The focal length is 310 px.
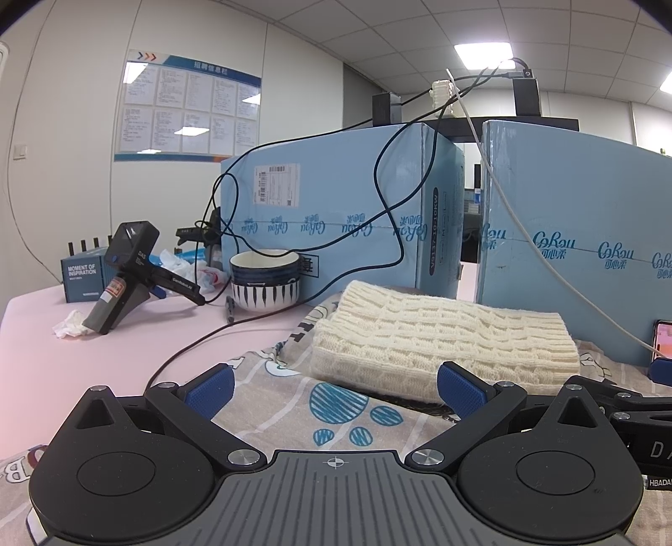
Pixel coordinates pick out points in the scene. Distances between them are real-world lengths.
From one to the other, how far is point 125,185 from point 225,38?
1.428 m

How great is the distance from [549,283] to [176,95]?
2.304 m

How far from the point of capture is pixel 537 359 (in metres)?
0.214

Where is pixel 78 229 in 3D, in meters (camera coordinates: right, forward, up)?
(-1.473, 1.326, 0.337)

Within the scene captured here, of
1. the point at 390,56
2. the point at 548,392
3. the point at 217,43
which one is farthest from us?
the point at 390,56

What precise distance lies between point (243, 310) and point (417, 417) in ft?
1.174

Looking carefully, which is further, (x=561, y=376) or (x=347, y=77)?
(x=347, y=77)

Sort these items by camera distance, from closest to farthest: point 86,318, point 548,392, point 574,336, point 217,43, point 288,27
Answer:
1. point 548,392
2. point 574,336
3. point 86,318
4. point 217,43
5. point 288,27

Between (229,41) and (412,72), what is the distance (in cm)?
229.5

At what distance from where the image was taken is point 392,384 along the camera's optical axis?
23.4 centimetres

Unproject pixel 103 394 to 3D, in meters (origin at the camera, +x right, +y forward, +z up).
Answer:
(-0.073, 0.075, -0.033)

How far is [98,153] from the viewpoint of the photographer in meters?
1.328

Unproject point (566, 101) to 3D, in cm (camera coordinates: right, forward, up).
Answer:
(286.0, 258.4, 231.8)

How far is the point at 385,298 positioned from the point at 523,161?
0.226 m

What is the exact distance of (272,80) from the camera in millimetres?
2279

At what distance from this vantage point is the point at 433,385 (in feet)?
0.740

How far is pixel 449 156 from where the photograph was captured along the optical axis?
0.411 metres

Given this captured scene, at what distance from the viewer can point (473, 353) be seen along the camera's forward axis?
0.231 m

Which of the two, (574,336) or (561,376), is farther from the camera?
(574,336)

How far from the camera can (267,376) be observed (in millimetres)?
253

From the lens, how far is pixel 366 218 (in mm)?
430

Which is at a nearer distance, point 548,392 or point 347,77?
point 548,392

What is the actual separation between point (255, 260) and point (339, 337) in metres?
0.307
